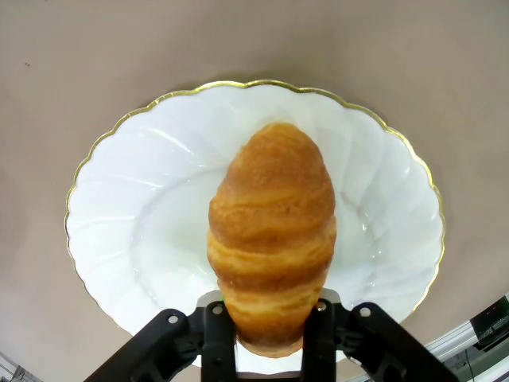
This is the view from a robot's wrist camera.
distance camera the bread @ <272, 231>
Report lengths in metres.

Approximately 0.092m.

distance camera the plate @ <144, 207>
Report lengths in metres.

Approximately 0.134m.

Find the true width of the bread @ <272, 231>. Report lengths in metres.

Approximately 0.047m.

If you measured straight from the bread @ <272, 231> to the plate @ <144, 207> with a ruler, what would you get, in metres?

Approximately 0.073m.

